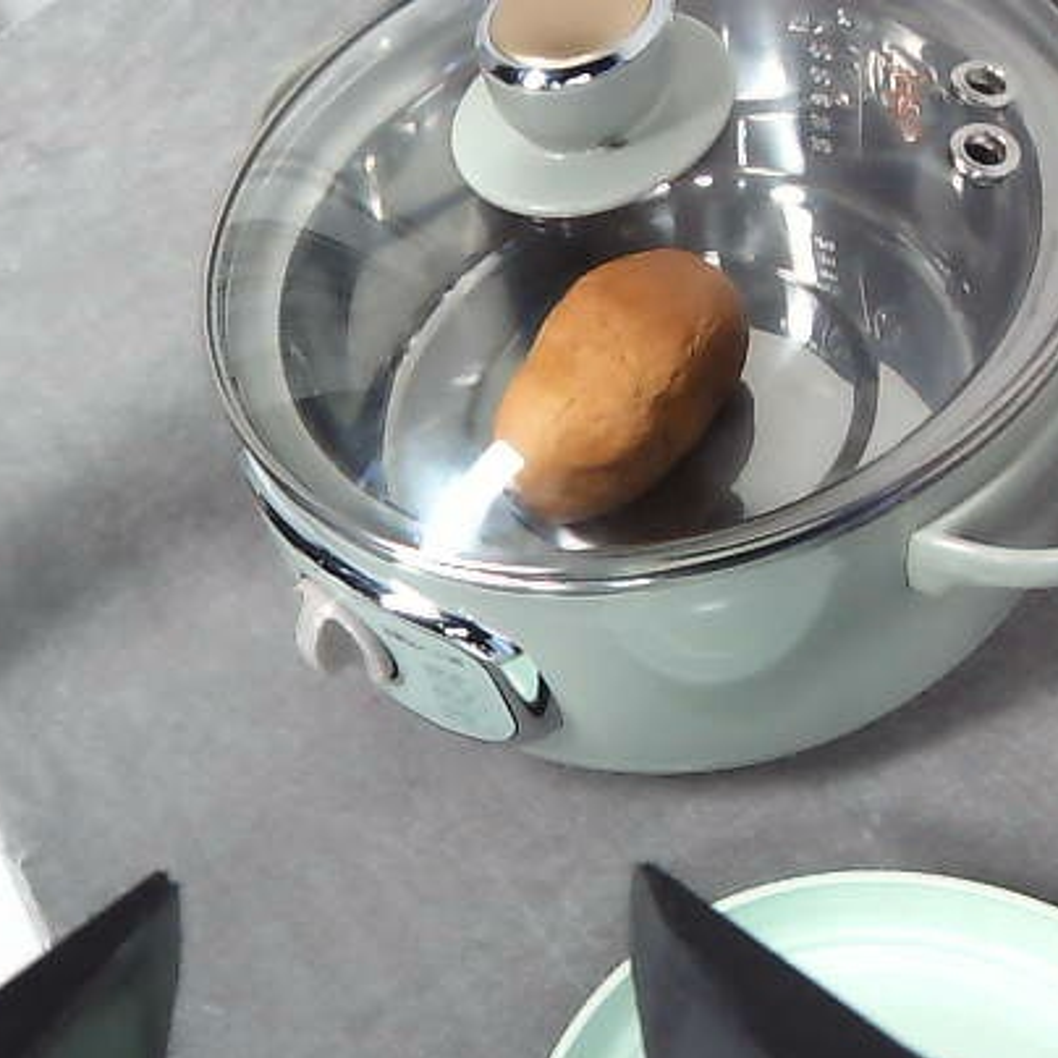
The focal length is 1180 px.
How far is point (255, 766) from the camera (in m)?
0.433
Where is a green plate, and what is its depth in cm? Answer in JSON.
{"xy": [1020, 1030], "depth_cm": 31.5}
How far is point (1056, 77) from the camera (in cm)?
29.5
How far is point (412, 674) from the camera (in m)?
0.335
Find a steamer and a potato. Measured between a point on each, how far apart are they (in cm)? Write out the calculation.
Steamer: at (692, 394), depth: about 34.7 cm
Potato: at (619, 381), depth: about 33.8 cm
Difference across the image: about 2.3 cm
Depth difference = 34.7 - 33.8 = 0.9 cm
Total distance = sqrt(difference across the image^2 + depth difference^2) = sqrt(2.3^2 + 0.9^2) = 2.5 cm
